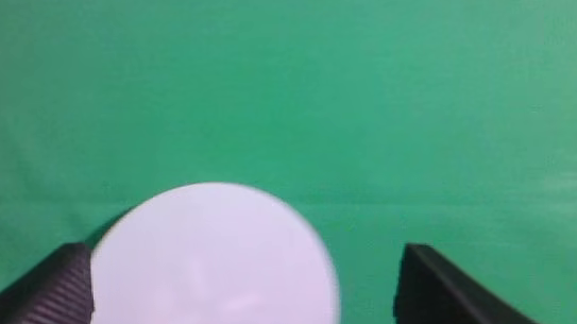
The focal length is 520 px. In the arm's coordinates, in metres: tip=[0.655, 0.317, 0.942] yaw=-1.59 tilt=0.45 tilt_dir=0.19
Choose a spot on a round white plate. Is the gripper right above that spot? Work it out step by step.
Round white plate: pixel (215, 323)
Where the gripper would land: (270, 233)
Gap right in the picture ≈ -0.025 m
Gap up in the picture ≈ -0.042 m
Picture right, in the arm's axes = (cos(yaw), sin(yaw)) = (cos(-1.59), sin(-1.59)) = (-0.019, -1.000)
Picture up, in the arm's axes = (-sin(yaw), cos(yaw)) = (1.000, -0.019)
Move = gap right * picture right + gap up * picture up = -0.025 * (-0.019, -1.000) + (-0.042) * (1.000, -0.019) = (-0.042, 0.026) m
Goal = tip + move = (0.655, 0.317) + (-0.042, 0.026) = (0.613, 0.343) m
Distance to move = sqrt((-0.042)^2 + 0.026^2) = 0.049 m
Lined up (within 0.02 m)? 0.049 >= 0.02, so no
